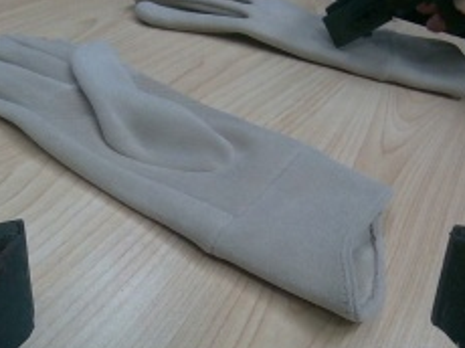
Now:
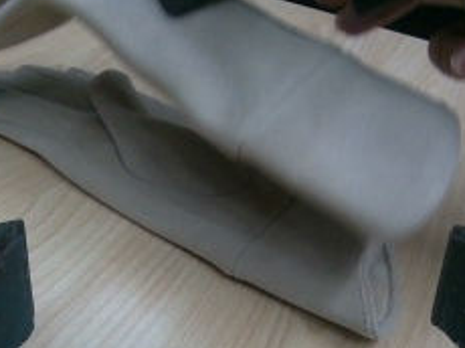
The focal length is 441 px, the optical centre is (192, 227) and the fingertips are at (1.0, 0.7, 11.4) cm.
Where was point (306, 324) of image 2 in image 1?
[287, 305]
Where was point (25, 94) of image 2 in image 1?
[4, 63]
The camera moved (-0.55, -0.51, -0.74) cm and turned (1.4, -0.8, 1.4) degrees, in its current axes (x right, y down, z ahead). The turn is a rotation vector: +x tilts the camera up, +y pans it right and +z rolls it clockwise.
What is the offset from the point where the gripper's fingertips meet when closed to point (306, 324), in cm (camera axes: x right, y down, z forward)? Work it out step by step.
Same point in image 1: (287, 305)
Lens distortion: small
With the camera's turn undone = (287, 305) rotated by (-1.4, 0.8, -1.4) degrees = (296, 314)
Disparity in x = 296 − 306 = -10 px
Pixels from centre = 296 − 192 = 104 px
Depth = (focal length × move right − pixels from centre × move ahead) ÷ disparity = (441 × (-0.55) − 104 × (-0.74)) ÷ (-10) = (-242.55 − (-76.96)) ÷ (-10) = -165.59 ÷ (-10) = 16.6 cm
Right of the camera = (x − centre x) × depth ÷ focal length = (306 − 192) × 16.6 ÷ 441 = 4.3 cm
Down from the camera = (y − centre y) × depth ÷ focal length = (324 − 227) × 16.6 ÷ 441 = 3.7 cm
From the fingertips = (right, down, depth) − fingertips = (4.3, 3.7, 16.6) − (1.0, 0.7, 11.4) = (3.3, 3.0, 5.2) cm
Between the fingers? no
